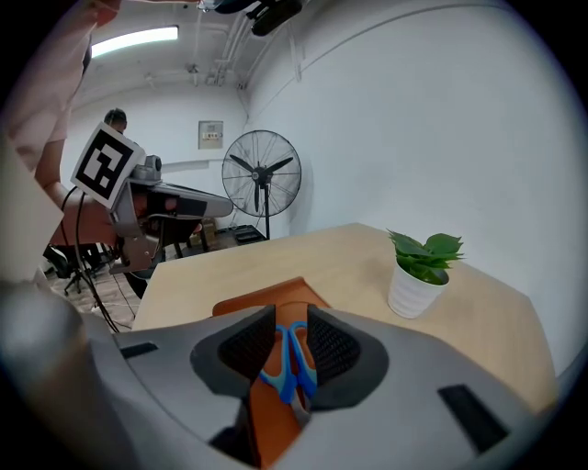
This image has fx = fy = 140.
[INFO] pixel (234, 154) range from camera: 106 cm
[INFO] foreground pick, pixel (180, 151) vs the white pot: The white pot
